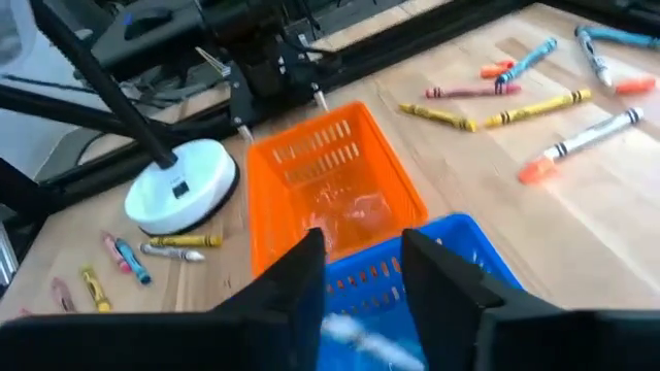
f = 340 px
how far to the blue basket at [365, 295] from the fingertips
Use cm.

11.2

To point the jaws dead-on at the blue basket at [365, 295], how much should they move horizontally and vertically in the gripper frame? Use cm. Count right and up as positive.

[0.8, -8.2]

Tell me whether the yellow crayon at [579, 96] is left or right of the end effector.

right

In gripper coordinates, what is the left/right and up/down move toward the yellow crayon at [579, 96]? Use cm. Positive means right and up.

[20.2, 2.7]

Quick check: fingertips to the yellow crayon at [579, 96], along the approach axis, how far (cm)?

20.5

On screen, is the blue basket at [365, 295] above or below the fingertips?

below

